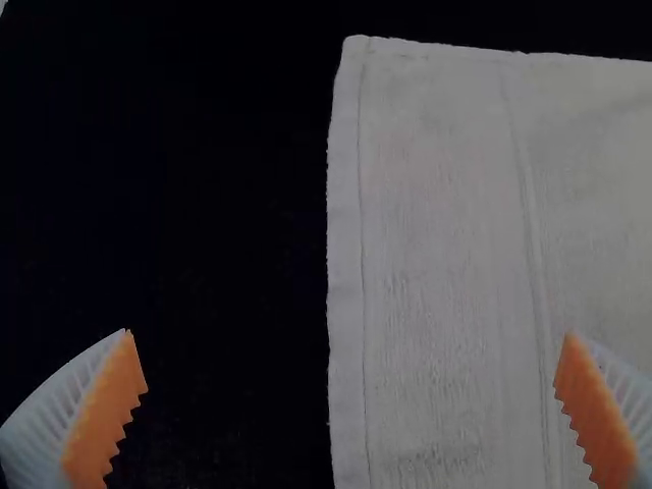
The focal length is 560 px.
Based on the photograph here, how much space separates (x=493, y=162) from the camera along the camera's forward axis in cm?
24.4

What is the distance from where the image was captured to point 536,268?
22.5cm

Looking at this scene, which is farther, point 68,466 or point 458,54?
point 458,54

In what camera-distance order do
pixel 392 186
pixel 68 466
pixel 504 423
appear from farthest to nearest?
pixel 392 186 > pixel 504 423 > pixel 68 466

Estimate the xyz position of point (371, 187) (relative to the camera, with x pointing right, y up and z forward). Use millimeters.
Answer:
(7, 28, 239)

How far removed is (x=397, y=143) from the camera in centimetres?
24.7

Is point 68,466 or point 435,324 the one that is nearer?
point 68,466

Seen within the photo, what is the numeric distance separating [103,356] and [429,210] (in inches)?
6.22

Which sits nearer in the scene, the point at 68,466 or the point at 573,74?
the point at 68,466

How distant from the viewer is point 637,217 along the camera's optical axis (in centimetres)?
23.4

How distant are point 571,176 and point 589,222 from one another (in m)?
0.024

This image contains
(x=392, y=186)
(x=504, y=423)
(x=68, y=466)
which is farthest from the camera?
(x=392, y=186)

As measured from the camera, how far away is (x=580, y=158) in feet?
0.806

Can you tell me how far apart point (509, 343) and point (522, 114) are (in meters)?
0.113

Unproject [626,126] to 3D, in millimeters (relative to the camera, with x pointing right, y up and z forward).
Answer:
(141, 66, 254)

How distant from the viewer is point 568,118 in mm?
254

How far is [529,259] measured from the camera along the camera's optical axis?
8.92 inches

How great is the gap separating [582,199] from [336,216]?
11.2 cm

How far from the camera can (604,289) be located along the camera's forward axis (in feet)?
0.727

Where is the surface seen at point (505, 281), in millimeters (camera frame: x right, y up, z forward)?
(61, -11, 223)

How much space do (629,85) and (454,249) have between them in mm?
149

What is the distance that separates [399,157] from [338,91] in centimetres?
4.7

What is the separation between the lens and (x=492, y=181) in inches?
9.46
